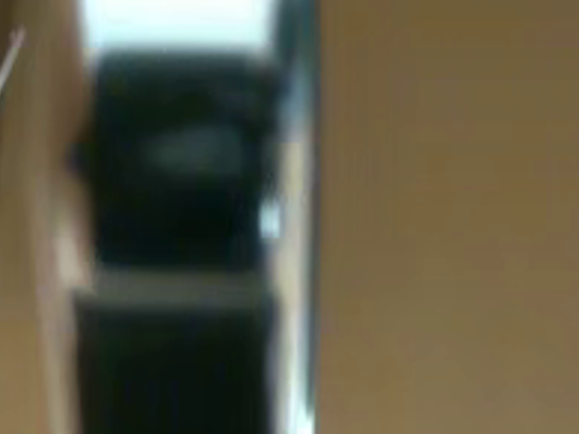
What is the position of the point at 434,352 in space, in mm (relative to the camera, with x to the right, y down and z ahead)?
(137, 129, 934)

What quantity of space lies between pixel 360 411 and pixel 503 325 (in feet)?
0.52

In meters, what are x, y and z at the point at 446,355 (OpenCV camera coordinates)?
(0.148, 0.132, 0.934)

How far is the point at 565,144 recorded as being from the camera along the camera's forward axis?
887 mm

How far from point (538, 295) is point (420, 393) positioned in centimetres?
14.6

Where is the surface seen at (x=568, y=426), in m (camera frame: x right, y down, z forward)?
(0.268, 0.202, 0.953)

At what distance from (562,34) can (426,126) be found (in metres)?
0.14

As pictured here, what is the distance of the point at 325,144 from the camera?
88.8cm

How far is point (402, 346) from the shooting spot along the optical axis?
36.72 inches

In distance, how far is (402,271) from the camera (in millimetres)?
915

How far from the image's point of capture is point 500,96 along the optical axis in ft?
2.87

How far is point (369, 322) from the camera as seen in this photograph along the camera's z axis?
0.93 m

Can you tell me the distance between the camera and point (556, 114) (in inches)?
34.67

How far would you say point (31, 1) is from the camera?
0.89m

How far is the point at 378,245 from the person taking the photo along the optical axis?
2.982 feet
